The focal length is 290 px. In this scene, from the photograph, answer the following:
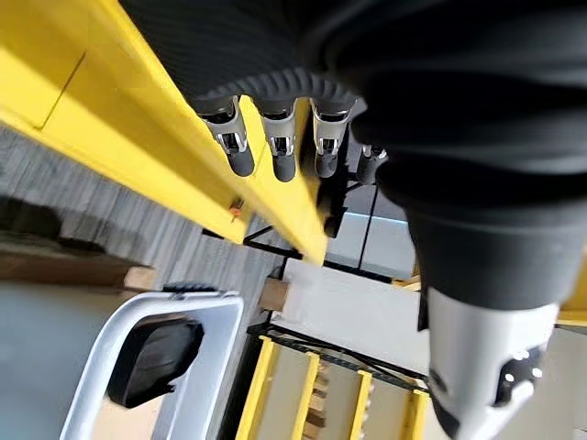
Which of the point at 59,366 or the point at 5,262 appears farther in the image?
the point at 5,262

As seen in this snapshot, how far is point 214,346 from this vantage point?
0.577m

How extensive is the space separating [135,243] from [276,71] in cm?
84.6

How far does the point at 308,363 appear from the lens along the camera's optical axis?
1662 millimetres

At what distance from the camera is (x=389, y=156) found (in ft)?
0.215

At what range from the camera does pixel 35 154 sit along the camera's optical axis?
528 mm

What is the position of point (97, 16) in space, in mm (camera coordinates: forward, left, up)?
(143, 102, 111)

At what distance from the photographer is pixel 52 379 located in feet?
1.004

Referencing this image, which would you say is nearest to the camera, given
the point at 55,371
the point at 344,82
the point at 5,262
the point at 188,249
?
the point at 344,82

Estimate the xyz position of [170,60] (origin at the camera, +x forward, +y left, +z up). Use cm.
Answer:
(8.1, 3.7, 5.0)

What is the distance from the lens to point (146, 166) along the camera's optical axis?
0.577 meters

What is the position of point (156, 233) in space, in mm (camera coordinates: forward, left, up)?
(852, 425, 10)

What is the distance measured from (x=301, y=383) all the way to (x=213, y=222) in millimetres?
1221

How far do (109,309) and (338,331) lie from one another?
1622 millimetres

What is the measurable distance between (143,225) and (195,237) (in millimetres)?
237

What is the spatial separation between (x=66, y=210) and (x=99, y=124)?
0.249 meters

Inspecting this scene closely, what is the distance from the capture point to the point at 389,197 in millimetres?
69

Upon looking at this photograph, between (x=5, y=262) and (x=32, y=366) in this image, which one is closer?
(x=32, y=366)

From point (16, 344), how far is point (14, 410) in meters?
0.070

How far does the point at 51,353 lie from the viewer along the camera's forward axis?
315 mm

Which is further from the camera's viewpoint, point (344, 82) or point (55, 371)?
point (55, 371)

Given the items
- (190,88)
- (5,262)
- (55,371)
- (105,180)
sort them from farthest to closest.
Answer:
(105,180) > (5,262) > (55,371) > (190,88)

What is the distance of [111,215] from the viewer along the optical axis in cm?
70.7
